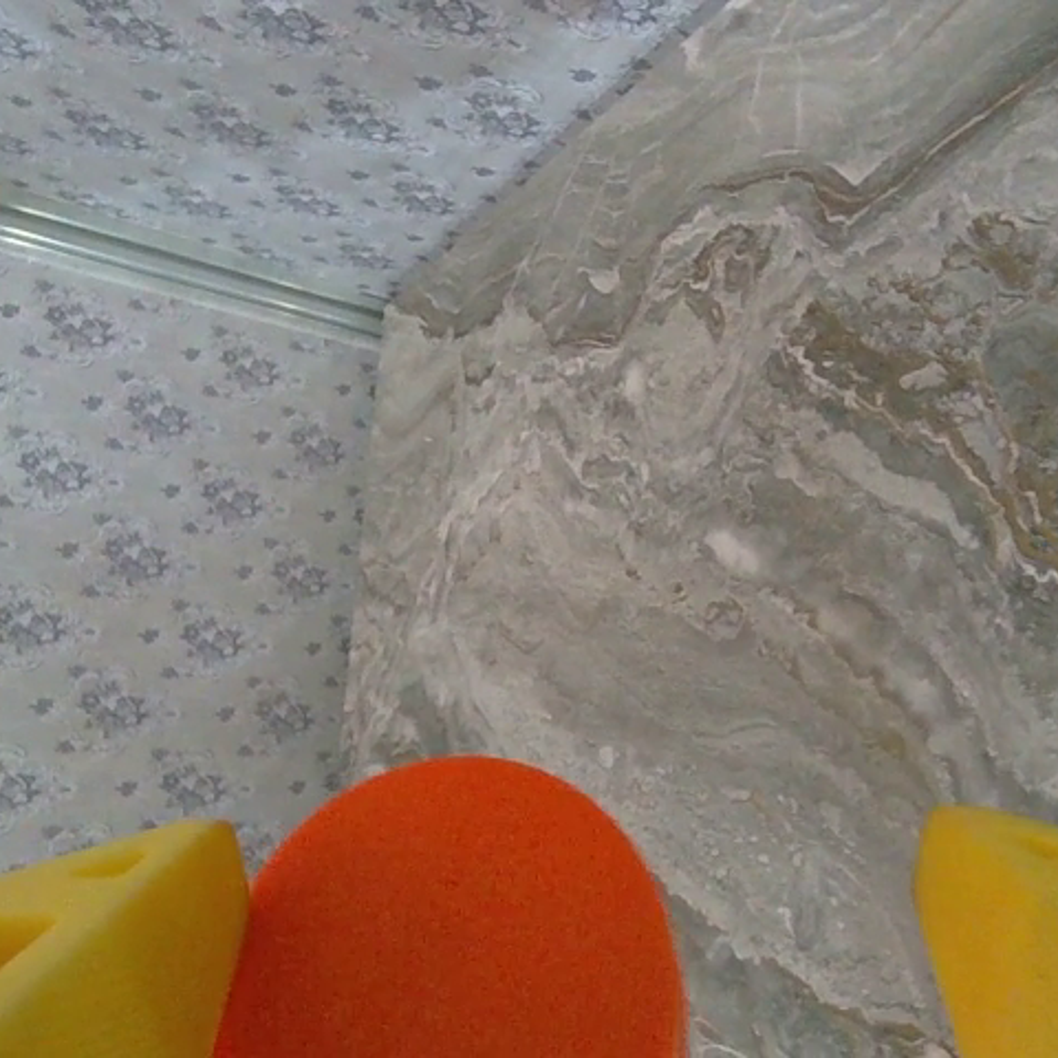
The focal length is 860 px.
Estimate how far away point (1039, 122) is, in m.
0.25
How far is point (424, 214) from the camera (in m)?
0.62
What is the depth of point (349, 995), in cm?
9.2
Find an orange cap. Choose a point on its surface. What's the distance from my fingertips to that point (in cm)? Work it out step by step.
Where the fingertips would meet: pixel (579, 855), depth ≈ 9.3 cm
Orange cap: pixel (457, 909), depth ≈ 9.6 cm
Forward = object depth - fingertip depth = 9.6 - 9.3 = 0.3 cm
Right of the fingertips ≈ -1.4 cm
Down from the fingertips ≈ 0.7 cm
Distance = √(forward² + right² + down²) = √(0.3² + (-1.4)² + 0.7²) = 1.6 cm
